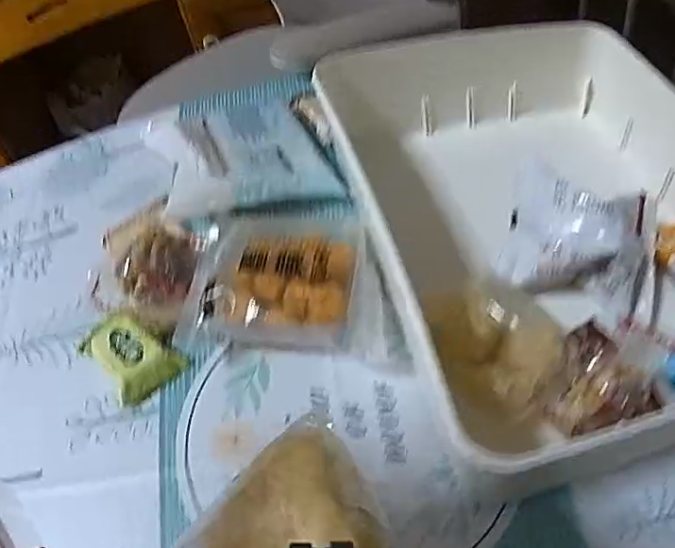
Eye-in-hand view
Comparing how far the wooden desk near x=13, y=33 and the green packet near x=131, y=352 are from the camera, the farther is the wooden desk.
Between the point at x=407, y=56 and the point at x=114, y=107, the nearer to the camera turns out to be the point at x=407, y=56.
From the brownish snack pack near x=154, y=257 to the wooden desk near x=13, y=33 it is 38 inches.
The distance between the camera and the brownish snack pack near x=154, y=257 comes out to 15 inches.
